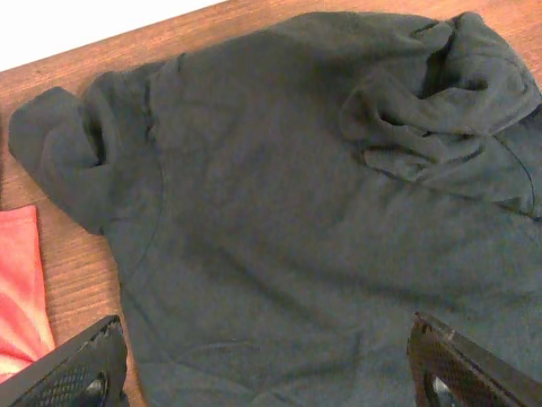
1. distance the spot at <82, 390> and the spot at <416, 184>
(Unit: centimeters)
29.7cm.
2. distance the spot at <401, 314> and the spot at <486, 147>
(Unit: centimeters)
17.1cm.
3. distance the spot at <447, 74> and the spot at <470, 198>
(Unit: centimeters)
12.2cm.
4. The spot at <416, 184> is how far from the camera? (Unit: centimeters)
31.7cm.
